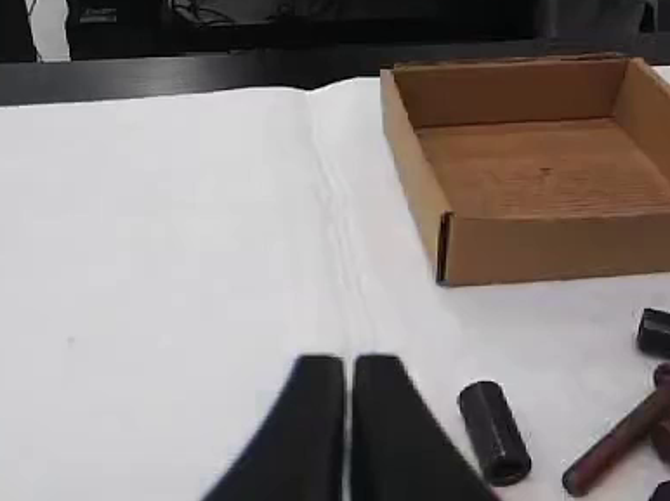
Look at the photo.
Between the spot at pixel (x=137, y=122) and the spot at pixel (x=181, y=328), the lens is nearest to the spot at pixel (x=181, y=328).
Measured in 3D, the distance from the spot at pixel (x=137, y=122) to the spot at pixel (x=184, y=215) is 10.7 cm.
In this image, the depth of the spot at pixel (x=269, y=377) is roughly 34.6 cm.
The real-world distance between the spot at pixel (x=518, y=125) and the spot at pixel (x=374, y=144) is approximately 9.0 cm.
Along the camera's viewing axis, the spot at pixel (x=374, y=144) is 49.6 cm out.
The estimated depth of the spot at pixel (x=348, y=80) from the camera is 56.7 cm.
